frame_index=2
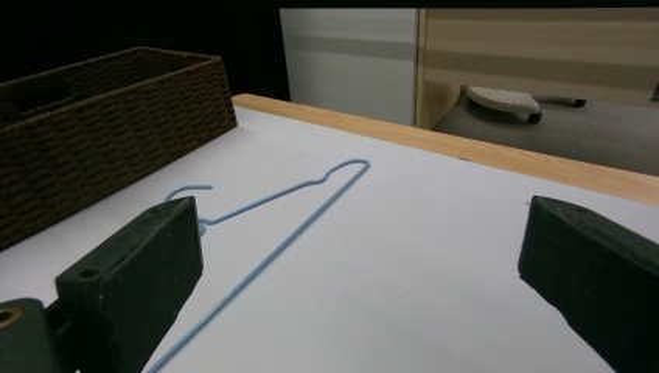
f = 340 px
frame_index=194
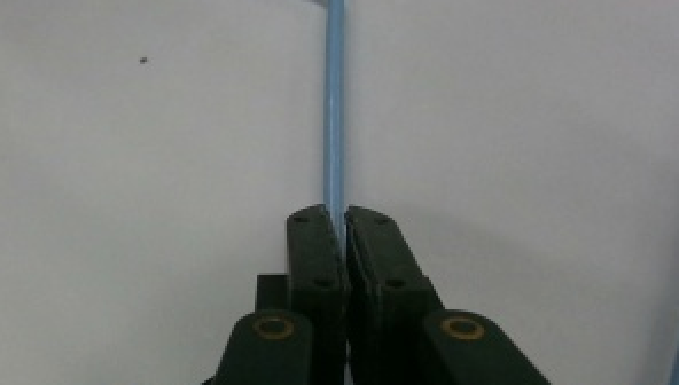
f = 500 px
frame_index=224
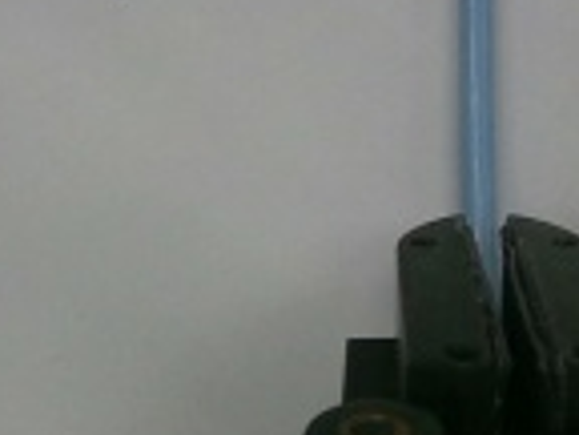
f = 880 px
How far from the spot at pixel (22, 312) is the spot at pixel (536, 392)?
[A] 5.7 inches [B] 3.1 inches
[B]
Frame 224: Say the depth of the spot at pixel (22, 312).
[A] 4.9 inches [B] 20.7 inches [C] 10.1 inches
[A]
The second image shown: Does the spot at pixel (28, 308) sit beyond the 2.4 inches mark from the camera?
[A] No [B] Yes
[B]
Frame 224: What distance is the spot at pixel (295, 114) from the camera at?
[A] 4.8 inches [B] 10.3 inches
[A]
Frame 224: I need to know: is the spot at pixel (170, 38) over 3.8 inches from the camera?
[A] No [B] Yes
[B]
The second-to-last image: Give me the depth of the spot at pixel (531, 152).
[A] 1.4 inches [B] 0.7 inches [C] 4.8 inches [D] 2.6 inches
[C]
